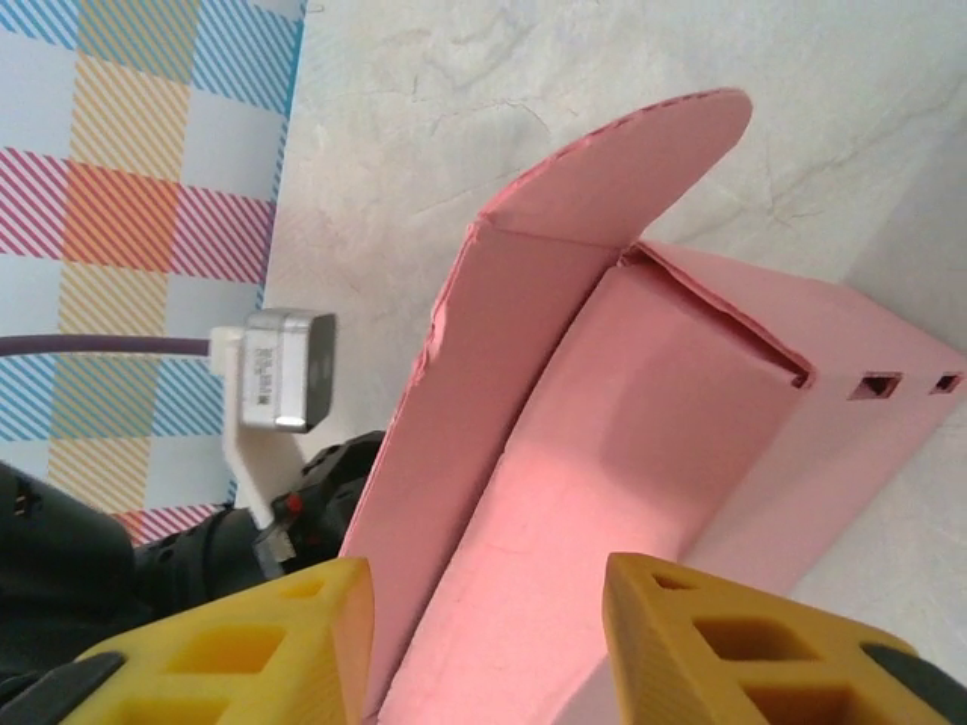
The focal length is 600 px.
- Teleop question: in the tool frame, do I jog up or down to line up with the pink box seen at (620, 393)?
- up
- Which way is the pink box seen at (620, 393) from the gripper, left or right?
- right
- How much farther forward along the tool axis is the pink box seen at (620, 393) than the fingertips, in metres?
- ~0.026 metres
